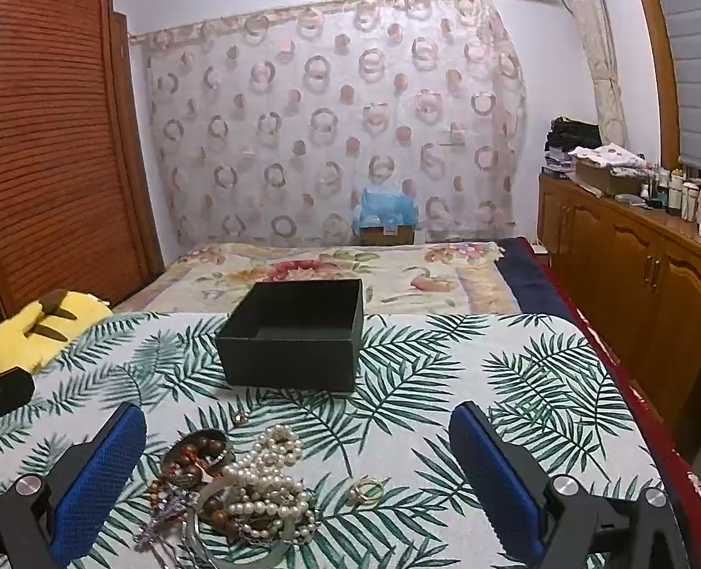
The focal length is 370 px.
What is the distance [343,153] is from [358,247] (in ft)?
2.810

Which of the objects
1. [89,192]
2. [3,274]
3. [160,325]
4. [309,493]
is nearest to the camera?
[309,493]

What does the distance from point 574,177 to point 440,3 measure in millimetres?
1237

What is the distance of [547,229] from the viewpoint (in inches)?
79.55

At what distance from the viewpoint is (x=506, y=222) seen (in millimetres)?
2144

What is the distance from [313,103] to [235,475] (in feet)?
7.027

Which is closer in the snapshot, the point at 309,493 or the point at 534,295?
the point at 309,493

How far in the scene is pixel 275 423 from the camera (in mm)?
298

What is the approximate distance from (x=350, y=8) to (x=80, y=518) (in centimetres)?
237.5

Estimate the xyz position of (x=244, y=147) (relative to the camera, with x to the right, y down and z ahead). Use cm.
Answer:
(-62.2, -84.5, 209.5)

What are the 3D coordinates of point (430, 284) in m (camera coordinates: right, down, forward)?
(0.267, -0.002, 1.225)

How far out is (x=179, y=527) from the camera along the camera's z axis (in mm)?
197

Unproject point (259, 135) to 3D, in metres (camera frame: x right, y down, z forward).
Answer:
(-0.522, -0.906, 2.067)

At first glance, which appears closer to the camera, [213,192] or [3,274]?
[3,274]

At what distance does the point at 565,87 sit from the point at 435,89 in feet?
2.806

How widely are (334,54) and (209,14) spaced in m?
0.854

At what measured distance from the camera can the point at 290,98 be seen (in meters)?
1.981

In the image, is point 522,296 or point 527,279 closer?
point 522,296

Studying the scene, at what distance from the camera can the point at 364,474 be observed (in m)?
0.246

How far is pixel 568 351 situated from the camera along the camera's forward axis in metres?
0.359

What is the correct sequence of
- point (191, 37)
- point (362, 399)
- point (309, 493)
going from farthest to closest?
point (191, 37) > point (362, 399) > point (309, 493)

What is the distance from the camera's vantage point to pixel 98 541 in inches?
6.71

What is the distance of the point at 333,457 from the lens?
0.861 ft
